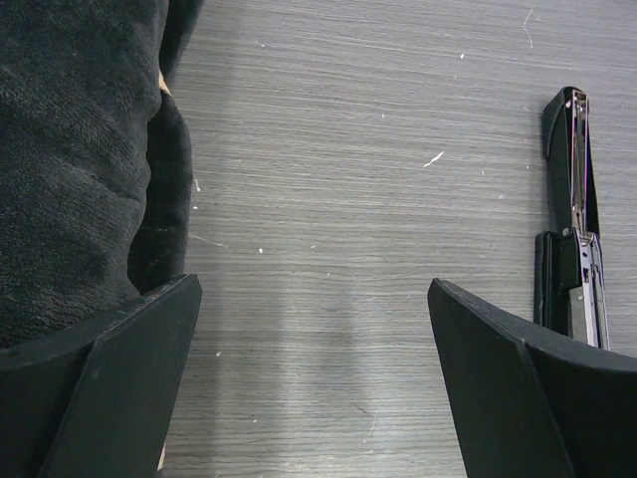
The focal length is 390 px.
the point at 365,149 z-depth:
311 mm
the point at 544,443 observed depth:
74 mm
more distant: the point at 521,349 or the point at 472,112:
the point at 472,112
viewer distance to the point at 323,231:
281 mm
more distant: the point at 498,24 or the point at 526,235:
the point at 498,24
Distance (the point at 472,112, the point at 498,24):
121 mm
